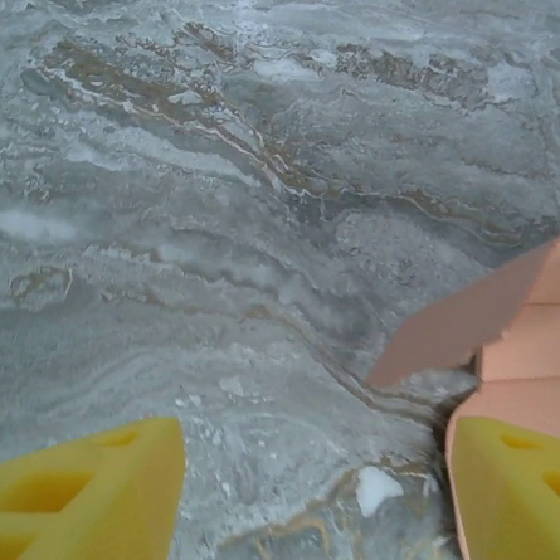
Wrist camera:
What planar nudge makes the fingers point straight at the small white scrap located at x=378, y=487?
right by 2.7 centimetres, down by 10.8 centimetres
